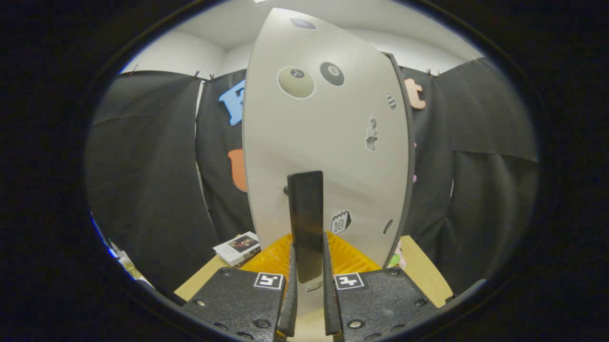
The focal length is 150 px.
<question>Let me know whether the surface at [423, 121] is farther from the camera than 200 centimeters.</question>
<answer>No</answer>
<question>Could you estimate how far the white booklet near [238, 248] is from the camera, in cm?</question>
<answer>Approximately 57.4 centimeters</answer>
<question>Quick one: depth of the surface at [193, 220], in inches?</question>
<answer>Approximately 30.1 inches</answer>
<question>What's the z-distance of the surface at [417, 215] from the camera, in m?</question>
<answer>Approximately 0.828 meters</answer>
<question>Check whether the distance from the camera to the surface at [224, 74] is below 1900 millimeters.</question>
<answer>Yes</answer>
